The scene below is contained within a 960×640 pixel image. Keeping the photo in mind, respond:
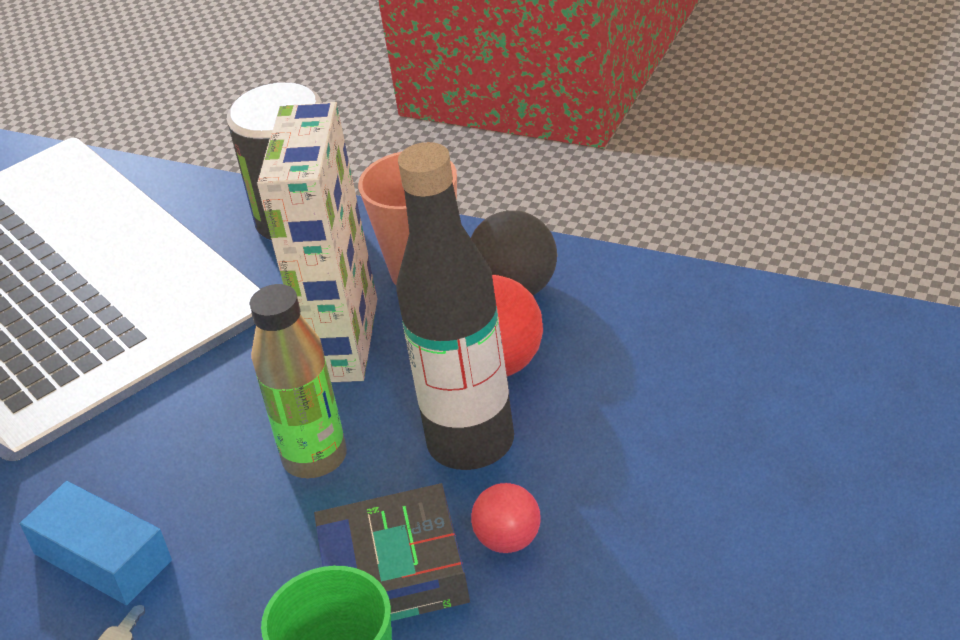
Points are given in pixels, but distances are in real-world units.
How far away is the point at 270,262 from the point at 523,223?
0.225 m

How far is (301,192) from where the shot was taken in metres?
0.959

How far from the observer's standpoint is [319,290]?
3.323 ft

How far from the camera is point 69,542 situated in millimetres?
938

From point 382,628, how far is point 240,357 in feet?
1.177

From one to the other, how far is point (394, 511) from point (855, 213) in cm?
147.3

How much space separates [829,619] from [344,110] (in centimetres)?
188.3

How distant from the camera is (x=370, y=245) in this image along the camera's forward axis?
1187mm

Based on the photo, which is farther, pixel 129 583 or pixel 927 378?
pixel 927 378

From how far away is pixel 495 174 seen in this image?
2420 mm

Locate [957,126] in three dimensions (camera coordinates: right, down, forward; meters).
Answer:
(0.759, -0.308, 2.376)

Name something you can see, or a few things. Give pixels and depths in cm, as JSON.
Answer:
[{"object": "ball", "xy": [505, 518], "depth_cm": 90.4}]

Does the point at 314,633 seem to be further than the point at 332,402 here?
No

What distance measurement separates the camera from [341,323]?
40.61 inches

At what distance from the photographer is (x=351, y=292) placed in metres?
1.038

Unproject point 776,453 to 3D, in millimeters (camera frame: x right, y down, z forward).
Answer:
(192, 87, 970)

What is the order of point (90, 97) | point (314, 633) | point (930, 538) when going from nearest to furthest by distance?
point (314, 633) → point (930, 538) → point (90, 97)

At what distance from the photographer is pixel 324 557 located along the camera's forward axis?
0.908 metres
